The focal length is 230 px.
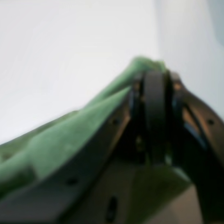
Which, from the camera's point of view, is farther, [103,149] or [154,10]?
[154,10]

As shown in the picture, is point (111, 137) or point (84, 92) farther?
point (84, 92)

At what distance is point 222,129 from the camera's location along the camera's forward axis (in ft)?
0.237

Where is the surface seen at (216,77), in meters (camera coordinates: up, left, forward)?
(0.050, -0.149, 0.298)

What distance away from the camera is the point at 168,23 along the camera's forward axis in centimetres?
34.7

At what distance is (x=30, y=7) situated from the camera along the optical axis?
424 mm

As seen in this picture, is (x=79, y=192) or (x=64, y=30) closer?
(x=79, y=192)

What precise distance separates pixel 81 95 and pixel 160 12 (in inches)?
7.30

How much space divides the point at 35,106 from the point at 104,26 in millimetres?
163

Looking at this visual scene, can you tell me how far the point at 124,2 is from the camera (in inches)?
14.99

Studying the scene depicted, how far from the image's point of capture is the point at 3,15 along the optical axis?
0.430m

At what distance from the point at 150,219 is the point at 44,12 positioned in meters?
0.367

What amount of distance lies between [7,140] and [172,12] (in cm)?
30.9

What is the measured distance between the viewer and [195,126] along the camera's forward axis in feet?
0.259

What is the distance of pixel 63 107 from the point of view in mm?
345

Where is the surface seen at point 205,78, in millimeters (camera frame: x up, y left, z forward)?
(48, -133, 302)

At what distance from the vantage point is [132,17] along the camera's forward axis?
367 mm
